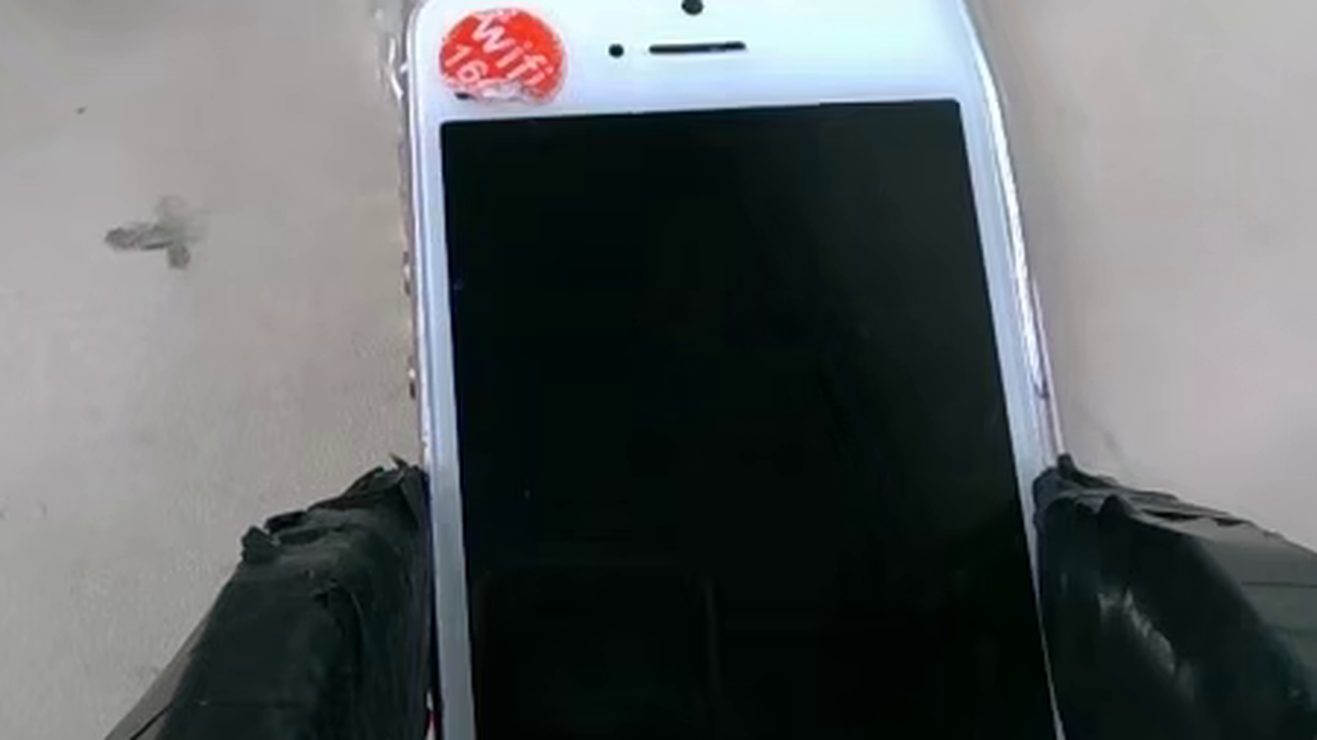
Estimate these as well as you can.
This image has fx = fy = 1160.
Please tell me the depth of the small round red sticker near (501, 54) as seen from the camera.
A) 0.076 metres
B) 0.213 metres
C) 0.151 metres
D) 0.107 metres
D
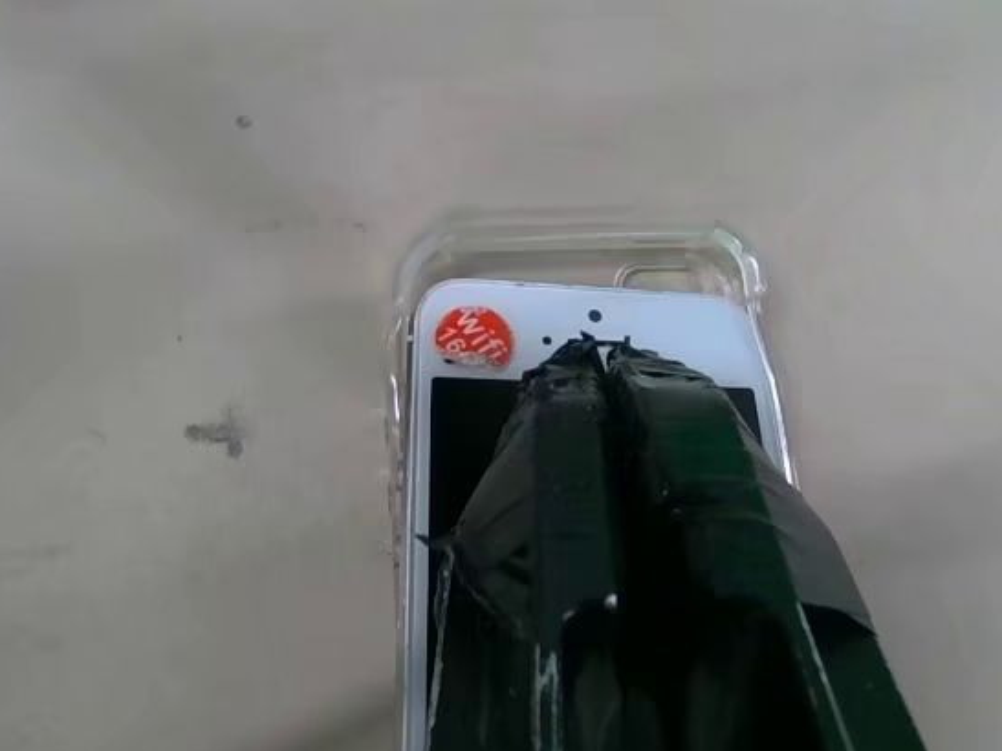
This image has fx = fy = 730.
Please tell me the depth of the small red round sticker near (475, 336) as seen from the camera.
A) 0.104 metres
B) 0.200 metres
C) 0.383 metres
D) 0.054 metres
A
